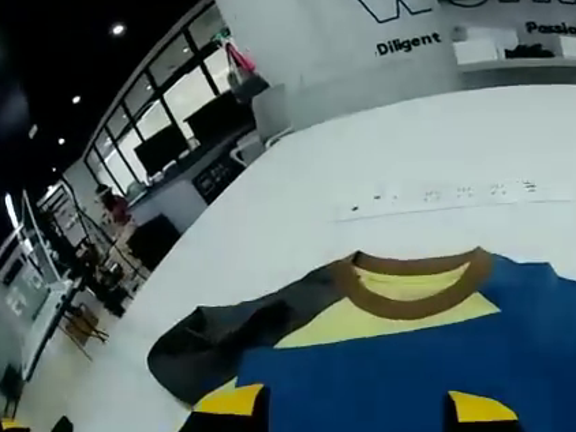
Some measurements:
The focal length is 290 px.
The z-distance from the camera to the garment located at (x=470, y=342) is 15.3 centimetres.
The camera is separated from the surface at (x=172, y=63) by 346.3 centimetres.
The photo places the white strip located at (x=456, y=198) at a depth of 29.7 centimetres.
